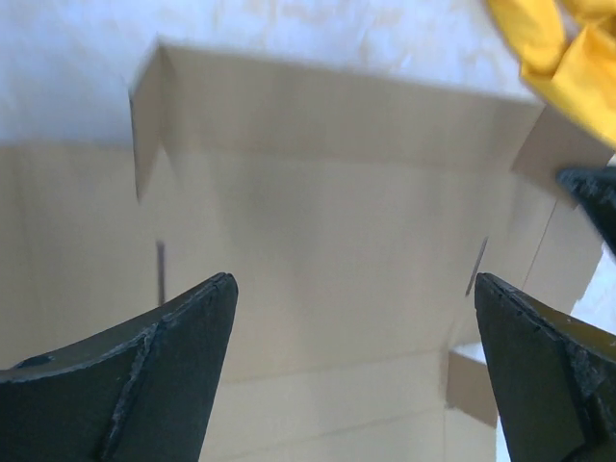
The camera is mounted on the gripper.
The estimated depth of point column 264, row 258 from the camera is 0.337 metres.
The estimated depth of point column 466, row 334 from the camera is 0.411 metres.
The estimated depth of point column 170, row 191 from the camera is 0.314 metres.
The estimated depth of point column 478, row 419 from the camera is 0.394 metres.
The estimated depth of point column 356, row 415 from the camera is 0.368 metres.
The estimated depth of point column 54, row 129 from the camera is 0.296 metres.
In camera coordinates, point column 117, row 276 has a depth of 0.307 metres.
